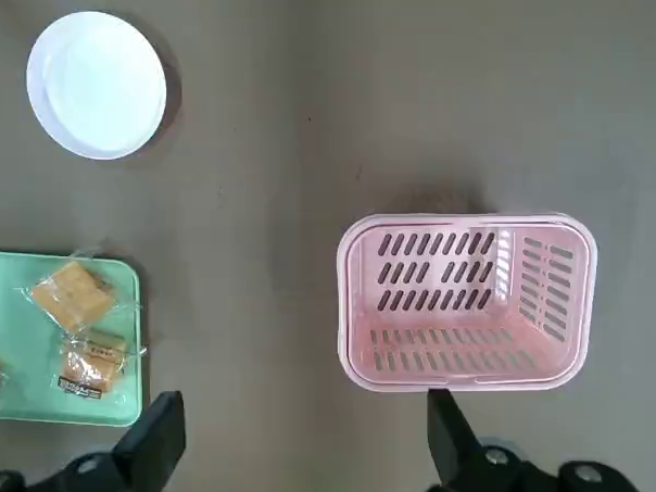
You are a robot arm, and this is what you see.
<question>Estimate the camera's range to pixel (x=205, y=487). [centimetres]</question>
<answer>68.1 cm.</answer>
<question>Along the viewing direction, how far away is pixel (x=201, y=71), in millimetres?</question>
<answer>559 mm.</answer>
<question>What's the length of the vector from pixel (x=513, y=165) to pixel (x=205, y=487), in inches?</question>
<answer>26.9 in.</answer>
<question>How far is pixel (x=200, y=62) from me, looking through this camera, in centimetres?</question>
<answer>55.6 cm.</answer>
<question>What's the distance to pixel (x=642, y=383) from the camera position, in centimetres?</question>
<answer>62.4 cm.</answer>
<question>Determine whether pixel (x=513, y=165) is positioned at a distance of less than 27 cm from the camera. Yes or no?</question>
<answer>No.</answer>
